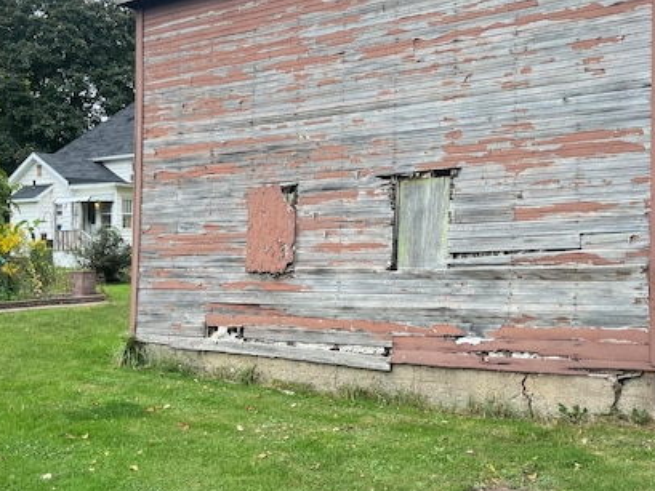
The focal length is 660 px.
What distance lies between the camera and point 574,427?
6453 millimetres

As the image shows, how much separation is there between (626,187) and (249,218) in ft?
15.1

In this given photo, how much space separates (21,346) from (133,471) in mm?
6271

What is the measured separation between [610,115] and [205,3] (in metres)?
5.73

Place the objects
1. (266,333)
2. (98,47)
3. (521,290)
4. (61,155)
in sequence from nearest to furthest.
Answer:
(521,290), (266,333), (61,155), (98,47)

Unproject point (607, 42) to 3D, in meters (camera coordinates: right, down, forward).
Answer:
(2.80, -2.03, 6.56)

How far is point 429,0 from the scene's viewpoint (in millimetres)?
7560

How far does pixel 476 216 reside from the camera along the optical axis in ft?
23.6

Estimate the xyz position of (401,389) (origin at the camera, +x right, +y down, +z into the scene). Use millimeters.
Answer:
(842, 1646, 7683)

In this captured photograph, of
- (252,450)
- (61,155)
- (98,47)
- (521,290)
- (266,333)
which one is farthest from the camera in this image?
(98,47)

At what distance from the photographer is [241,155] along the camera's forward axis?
894 cm

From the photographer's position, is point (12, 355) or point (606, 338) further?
point (12, 355)

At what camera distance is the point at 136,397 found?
7739mm

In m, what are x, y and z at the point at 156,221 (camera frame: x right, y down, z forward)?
(-2.52, -0.36, 9.71)

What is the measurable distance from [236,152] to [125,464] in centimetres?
474

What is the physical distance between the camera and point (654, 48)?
6343 millimetres

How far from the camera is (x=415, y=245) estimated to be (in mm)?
7633

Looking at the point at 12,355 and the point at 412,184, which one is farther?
the point at 12,355

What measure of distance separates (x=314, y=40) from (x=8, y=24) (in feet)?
123

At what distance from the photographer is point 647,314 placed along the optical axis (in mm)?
6314

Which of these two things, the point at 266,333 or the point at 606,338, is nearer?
the point at 606,338

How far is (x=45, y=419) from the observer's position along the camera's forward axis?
6555 millimetres

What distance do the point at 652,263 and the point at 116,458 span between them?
5.12 m
